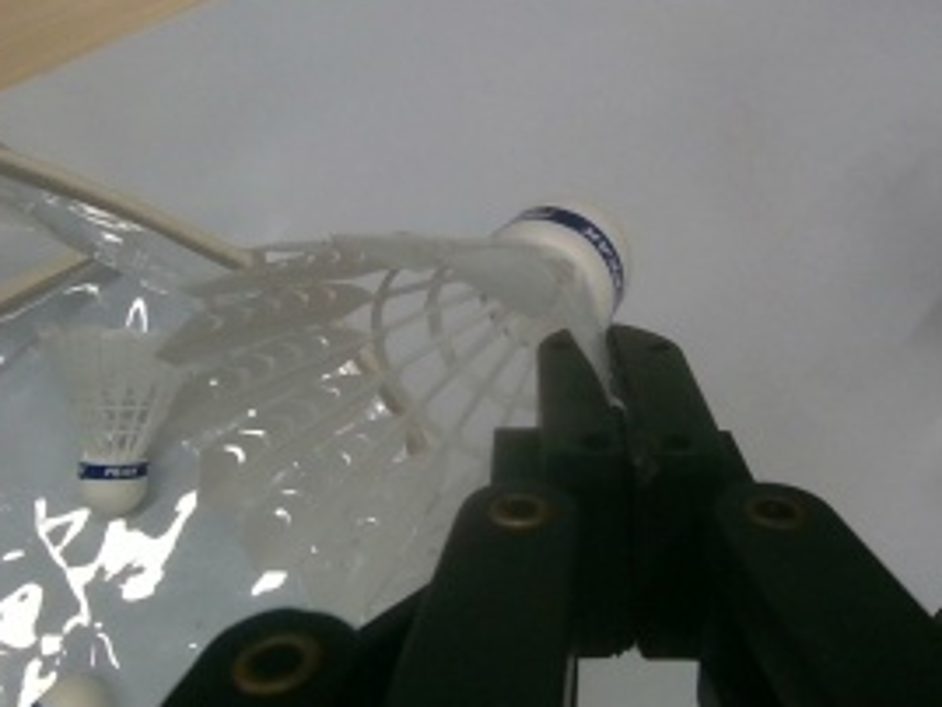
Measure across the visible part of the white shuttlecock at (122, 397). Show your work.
Real span ≈ 7.1 cm
Opposite edges: (111, 332), (141, 497)
Apparent span = √((141 − 111)² + (497 − 332)²) = 168 px
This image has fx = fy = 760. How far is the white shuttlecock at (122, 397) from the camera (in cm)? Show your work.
Distance from the camera = focal length × real span ÷ apparent span = 760 × 7.1 ÷ 168 = 32.1 cm
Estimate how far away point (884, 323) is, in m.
0.46
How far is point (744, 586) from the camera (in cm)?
6.4
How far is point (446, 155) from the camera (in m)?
0.41
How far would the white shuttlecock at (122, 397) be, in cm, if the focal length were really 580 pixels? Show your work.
Distance from the camera = focal length × real span ÷ apparent span = 580 × 7.1 ÷ 168 = 24.5 cm
